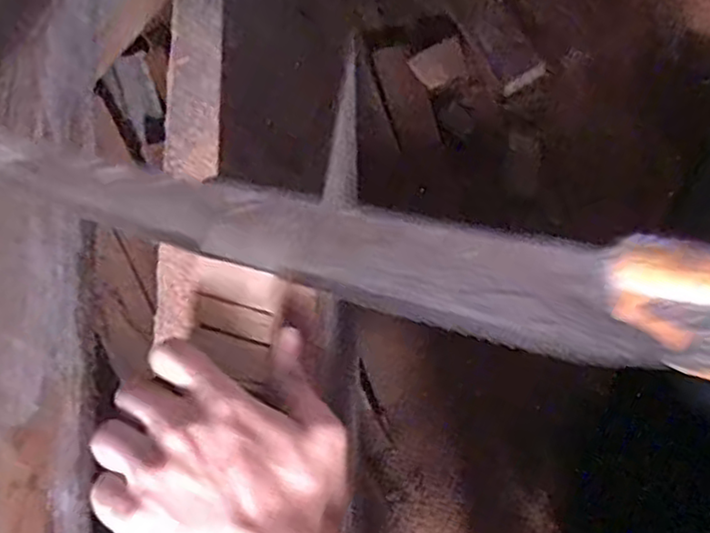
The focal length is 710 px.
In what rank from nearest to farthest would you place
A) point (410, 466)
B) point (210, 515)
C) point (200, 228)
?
1. point (210, 515)
2. point (200, 228)
3. point (410, 466)

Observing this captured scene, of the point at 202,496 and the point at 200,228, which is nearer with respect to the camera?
the point at 202,496

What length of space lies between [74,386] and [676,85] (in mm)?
719

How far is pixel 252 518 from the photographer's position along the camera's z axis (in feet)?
0.919

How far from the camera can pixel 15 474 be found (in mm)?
416

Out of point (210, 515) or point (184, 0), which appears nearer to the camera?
point (210, 515)

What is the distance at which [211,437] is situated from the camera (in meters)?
0.290

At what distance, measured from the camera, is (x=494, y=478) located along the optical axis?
2.283 ft

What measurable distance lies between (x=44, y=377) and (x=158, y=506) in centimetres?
21.6

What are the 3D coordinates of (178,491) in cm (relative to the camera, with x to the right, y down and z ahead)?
(-6.7, 8.8, 28.2)

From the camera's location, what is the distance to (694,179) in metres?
0.517

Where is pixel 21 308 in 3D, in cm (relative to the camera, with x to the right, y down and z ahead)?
(-18.6, 2.8, 45.0)

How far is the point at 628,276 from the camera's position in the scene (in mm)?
232

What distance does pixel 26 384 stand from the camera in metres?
0.445

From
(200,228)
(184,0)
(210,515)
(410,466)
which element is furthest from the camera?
(410,466)

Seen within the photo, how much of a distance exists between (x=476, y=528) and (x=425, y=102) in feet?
1.552

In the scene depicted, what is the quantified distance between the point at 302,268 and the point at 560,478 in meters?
0.475

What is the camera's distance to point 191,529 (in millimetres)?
278

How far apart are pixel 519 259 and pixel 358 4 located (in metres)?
0.699

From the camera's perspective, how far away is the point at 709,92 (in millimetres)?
820

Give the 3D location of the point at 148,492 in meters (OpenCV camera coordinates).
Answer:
(-0.077, 0.088, 0.282)

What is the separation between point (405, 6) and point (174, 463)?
0.708m

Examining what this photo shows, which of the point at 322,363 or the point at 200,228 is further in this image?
the point at 322,363
